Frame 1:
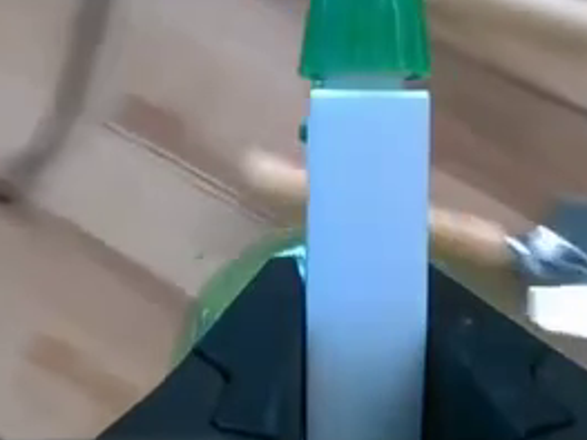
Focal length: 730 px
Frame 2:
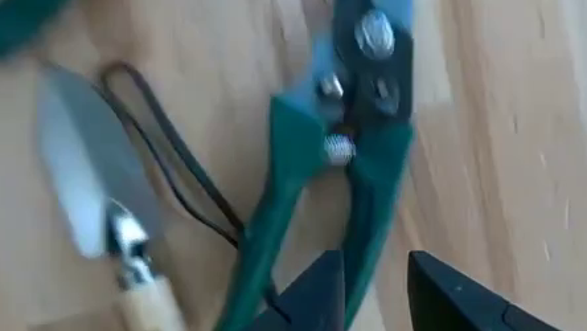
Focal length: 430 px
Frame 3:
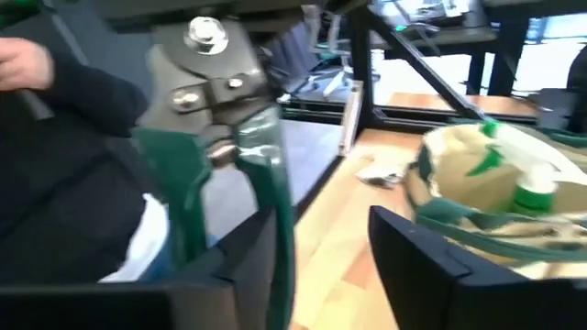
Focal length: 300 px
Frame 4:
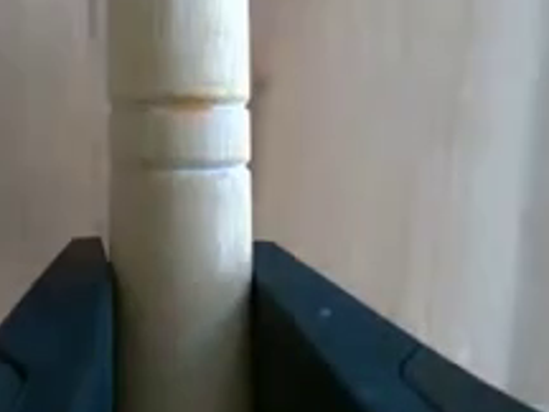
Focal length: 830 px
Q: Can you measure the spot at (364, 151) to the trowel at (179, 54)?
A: 5.1 centimeters.
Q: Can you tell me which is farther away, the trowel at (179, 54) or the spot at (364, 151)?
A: The spot at (364, 151).
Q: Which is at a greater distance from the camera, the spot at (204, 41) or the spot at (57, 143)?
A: The spot at (57, 143).
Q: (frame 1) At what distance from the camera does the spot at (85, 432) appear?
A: 29.6 centimeters.
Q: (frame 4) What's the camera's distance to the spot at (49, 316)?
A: 8.0 centimeters.
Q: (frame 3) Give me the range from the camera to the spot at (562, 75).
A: 45.3 centimeters.
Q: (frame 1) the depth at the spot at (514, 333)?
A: 8.0 centimeters.
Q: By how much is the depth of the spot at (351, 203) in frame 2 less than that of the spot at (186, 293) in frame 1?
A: 13.3 centimeters.
